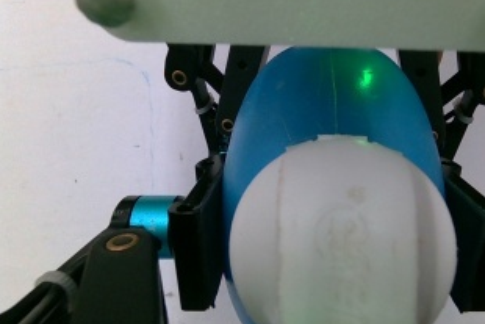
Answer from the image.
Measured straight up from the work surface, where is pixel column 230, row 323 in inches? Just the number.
0.0
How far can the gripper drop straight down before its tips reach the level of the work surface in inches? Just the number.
6.2
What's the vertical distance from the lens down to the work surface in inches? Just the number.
10.7
